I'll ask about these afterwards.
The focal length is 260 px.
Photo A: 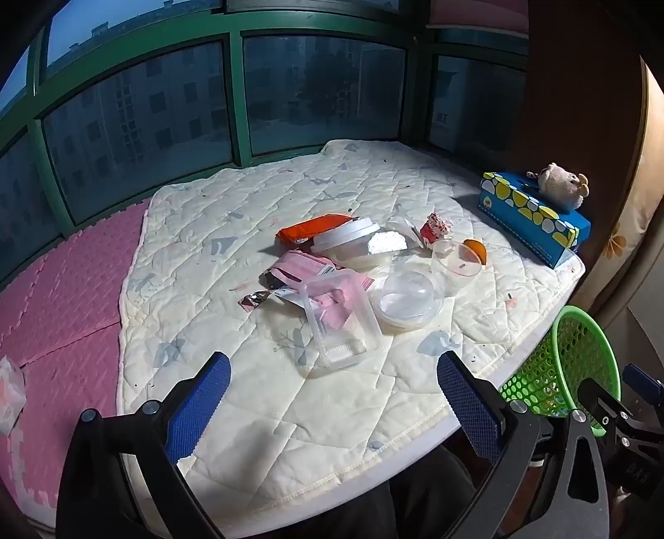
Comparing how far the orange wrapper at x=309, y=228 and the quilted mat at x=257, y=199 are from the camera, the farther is the quilted mat.
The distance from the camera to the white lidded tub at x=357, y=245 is 28.7 cm.
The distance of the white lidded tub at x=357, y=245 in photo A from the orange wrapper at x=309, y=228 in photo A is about 7.6 cm.
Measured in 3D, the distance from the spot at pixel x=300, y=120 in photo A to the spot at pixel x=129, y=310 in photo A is 68.8 cm.
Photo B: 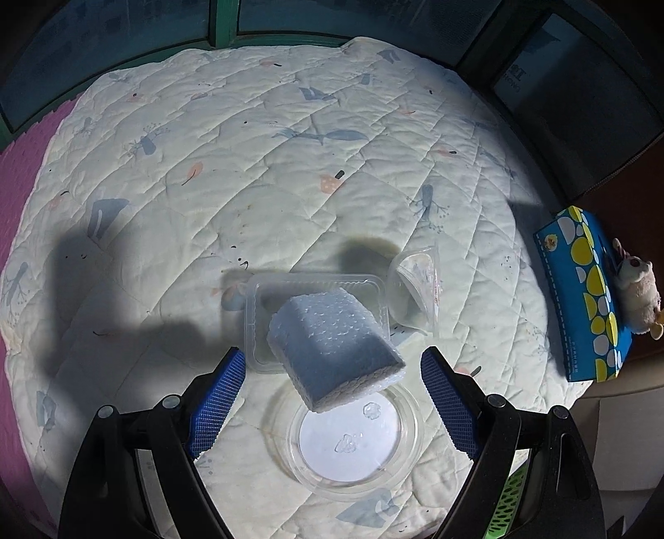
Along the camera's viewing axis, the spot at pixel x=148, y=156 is 18.7 cm out.
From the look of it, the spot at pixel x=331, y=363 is 11.3 cm from the camera.
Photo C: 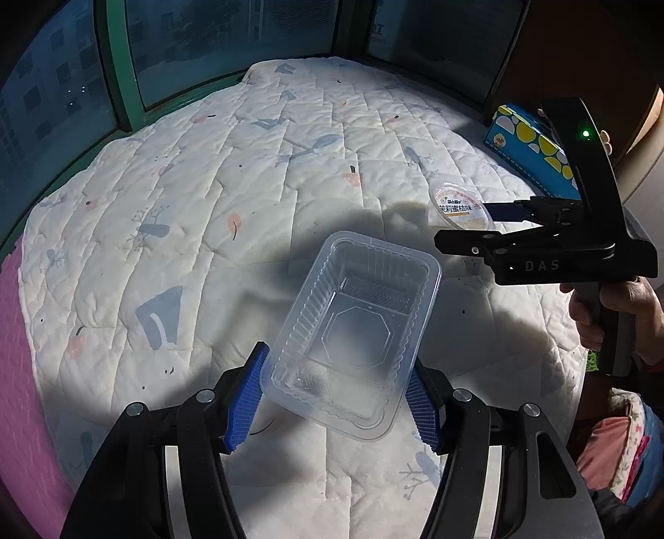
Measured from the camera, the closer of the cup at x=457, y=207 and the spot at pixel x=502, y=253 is the spot at pixel x=502, y=253.
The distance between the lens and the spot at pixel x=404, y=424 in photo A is 19.1 cm.
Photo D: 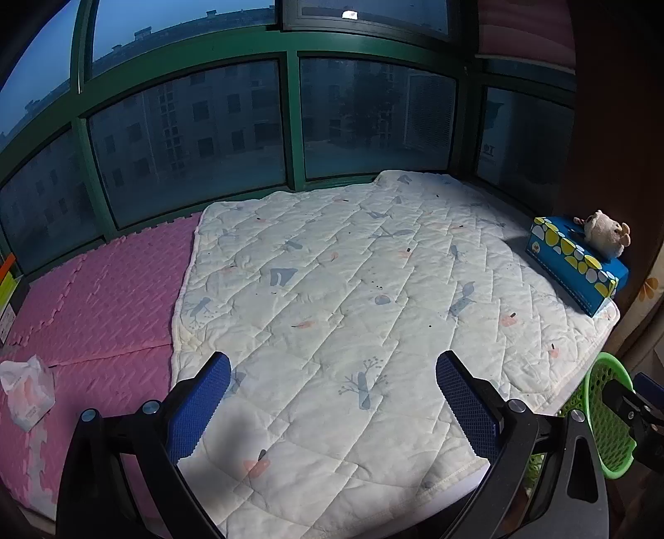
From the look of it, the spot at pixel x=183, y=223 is 57.3 cm from the camera.
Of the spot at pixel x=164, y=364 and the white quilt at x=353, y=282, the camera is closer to the spot at pixel x=164, y=364.
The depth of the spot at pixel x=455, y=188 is 69.6 cm.
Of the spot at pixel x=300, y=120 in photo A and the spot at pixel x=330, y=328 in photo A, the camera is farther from the spot at pixel x=300, y=120 in photo A.
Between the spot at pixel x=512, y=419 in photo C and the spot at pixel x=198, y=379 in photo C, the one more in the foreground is the spot at pixel x=512, y=419 in photo C.
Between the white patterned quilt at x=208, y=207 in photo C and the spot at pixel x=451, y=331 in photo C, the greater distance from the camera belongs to the white patterned quilt at x=208, y=207 in photo C.
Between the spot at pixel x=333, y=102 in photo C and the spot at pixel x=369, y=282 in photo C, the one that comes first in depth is the spot at pixel x=369, y=282 in photo C.
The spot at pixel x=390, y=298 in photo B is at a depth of 17.4 cm.
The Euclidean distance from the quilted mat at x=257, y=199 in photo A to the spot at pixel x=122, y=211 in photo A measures 43.4 cm.
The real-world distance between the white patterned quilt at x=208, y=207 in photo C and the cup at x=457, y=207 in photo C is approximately 22.2 cm.
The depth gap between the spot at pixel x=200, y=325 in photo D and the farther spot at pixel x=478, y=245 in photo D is 15.9 cm.
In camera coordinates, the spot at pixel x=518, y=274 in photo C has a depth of 12.6 cm.
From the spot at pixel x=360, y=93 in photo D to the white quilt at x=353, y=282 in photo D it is 58.9 cm.
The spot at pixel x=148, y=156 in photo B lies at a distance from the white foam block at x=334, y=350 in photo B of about 25.6 cm.
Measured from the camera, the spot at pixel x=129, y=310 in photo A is 25.9 cm away.
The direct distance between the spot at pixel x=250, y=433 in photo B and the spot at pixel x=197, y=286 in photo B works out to 10.9 cm.
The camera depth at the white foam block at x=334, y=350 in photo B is 11.7 cm.
